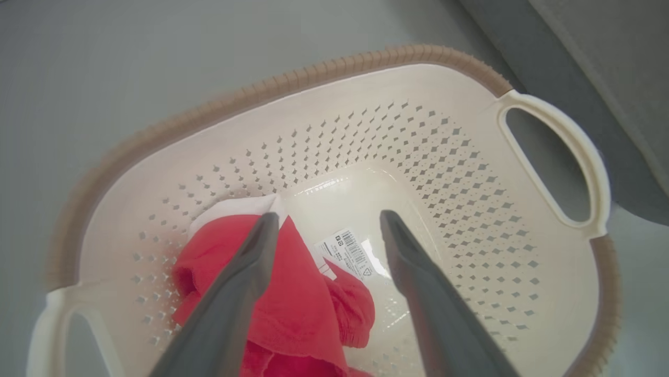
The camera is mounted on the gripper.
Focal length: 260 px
In this image, the depth of point 618,145 is roughly 26 cm.
In this image, the depth of point 259,70 is roughly 36 cm.
In this image, the depth of point 608,44 is roughly 23 cm.
In this image, the depth of point 148,119 is roughly 31 cm.
In this image, the depth of point 494,42 is roughly 33 cm.
In this image, the depth of point 137,53 is roughly 33 cm.
